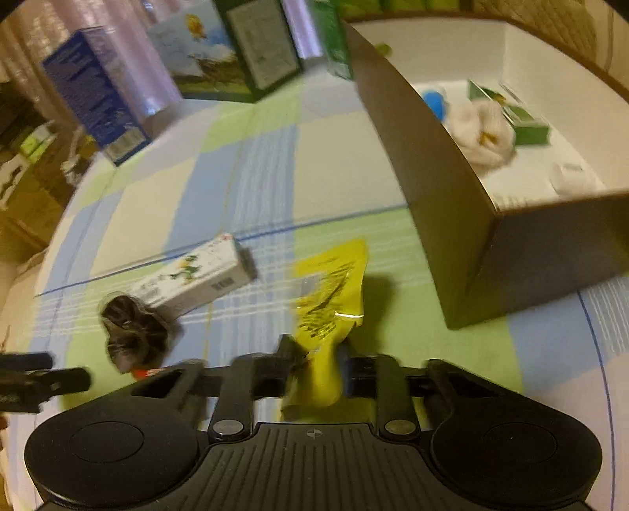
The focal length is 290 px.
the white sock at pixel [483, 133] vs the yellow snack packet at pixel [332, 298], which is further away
the white sock
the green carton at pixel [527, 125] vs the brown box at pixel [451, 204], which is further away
the green carton
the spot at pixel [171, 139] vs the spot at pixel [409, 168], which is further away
the spot at pixel [171, 139]
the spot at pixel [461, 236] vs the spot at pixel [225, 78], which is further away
the spot at pixel [225, 78]
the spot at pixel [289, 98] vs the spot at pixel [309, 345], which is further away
the spot at pixel [289, 98]
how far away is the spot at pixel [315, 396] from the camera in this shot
120 millimetres
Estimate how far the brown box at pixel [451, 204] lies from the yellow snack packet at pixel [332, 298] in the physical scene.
75 millimetres
